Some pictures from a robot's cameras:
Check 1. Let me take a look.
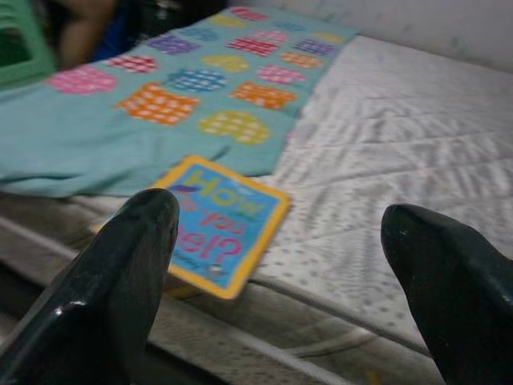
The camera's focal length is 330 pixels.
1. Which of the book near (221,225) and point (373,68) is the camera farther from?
point (373,68)
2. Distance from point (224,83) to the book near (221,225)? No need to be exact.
46cm
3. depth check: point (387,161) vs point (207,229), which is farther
point (387,161)
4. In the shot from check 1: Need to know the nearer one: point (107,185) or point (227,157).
point (107,185)
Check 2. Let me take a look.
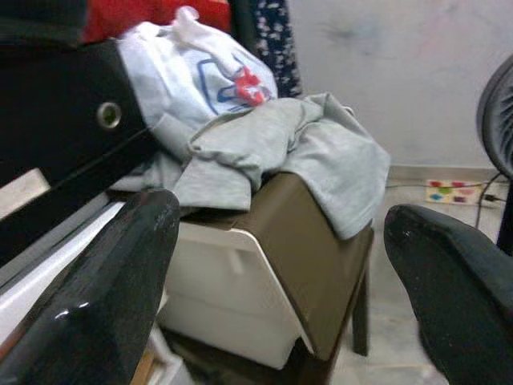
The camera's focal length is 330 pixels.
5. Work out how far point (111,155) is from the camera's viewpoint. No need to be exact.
36cm
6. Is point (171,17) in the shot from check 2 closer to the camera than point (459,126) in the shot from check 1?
yes
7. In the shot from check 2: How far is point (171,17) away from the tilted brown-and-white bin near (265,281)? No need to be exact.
42cm
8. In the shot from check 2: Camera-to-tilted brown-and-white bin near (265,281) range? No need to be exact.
33cm
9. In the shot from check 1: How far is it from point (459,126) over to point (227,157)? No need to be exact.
56cm
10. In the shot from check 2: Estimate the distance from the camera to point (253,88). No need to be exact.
51cm
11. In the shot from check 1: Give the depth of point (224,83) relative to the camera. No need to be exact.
74cm
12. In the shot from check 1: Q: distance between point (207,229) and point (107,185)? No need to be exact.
14cm
